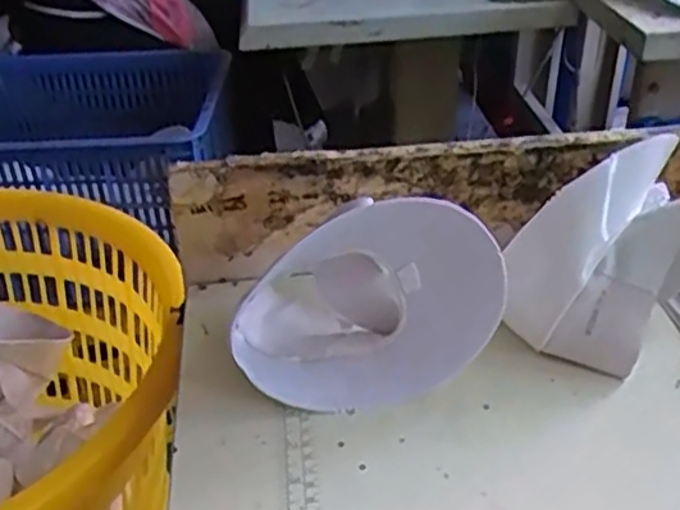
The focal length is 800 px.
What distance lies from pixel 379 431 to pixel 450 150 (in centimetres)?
19.8

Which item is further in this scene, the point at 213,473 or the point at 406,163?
the point at 406,163

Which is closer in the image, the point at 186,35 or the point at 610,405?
the point at 610,405

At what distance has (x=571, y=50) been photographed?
6.006ft

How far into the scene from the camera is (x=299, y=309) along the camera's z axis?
0.54 metres

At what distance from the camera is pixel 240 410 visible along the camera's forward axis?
0.47 meters

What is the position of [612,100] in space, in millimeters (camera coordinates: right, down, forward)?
(667, -377, 1973)

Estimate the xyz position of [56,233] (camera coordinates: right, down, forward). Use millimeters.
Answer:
(-260, -19, 735)

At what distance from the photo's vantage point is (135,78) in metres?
1.39

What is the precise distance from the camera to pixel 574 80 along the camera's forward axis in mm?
1897

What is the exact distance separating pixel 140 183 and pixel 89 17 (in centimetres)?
26.8

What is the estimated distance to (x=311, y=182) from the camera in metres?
0.54

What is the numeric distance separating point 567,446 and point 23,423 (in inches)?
19.42

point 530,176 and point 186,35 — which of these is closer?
point 530,176

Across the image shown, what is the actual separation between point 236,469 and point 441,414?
12.0 cm

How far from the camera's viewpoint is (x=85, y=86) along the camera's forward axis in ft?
4.54

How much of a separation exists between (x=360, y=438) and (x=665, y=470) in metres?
0.16

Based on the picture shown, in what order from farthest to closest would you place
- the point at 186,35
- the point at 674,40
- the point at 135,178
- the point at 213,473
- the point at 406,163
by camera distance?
1. the point at 186,35
2. the point at 135,178
3. the point at 674,40
4. the point at 406,163
5. the point at 213,473

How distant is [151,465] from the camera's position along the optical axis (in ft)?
2.15

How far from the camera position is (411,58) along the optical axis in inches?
52.20

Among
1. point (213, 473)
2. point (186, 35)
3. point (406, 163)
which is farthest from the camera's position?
point (186, 35)

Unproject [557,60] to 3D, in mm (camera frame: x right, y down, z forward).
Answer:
(495, -441, 1834)

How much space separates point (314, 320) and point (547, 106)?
1530mm
